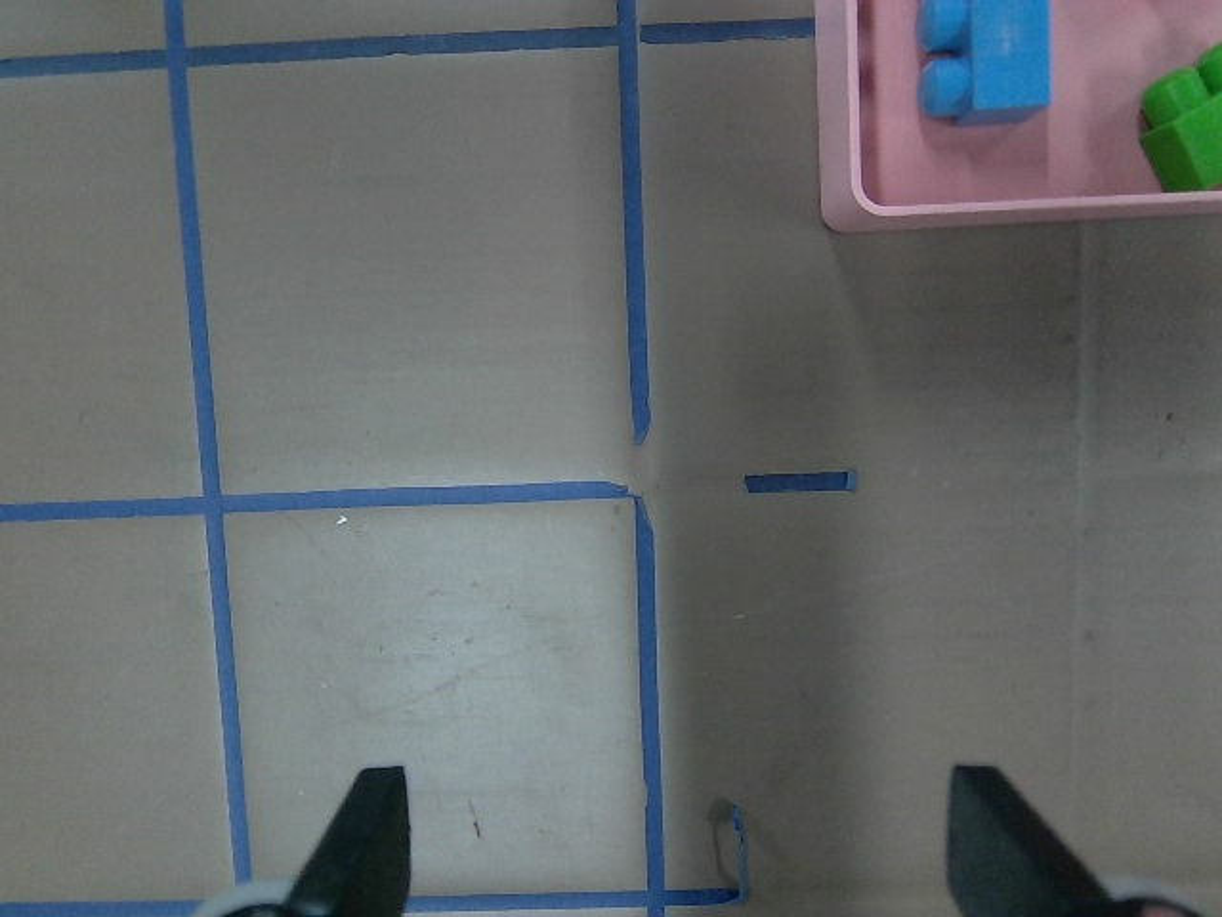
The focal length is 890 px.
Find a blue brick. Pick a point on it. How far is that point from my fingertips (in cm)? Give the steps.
Where the fingertips would meet: pixel (684, 779), depth ≈ 16.0 cm
Blue brick: pixel (990, 71), depth ≈ 42.9 cm
Forward = object depth - fingertip depth = 42.9 - 16.0 = 26.9 cm
Right of the fingertips ≈ 16.9 cm
Down from the fingertips ≈ -24.7 cm
Straight-line distance = sqrt(forward^2 + right^2 + down^2) = sqrt(26.9^2 + 16.9^2 + (-24.7)^2) = 40.2 cm
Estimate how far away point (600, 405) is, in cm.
48.6
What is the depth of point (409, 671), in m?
0.503
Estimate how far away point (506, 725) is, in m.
0.505
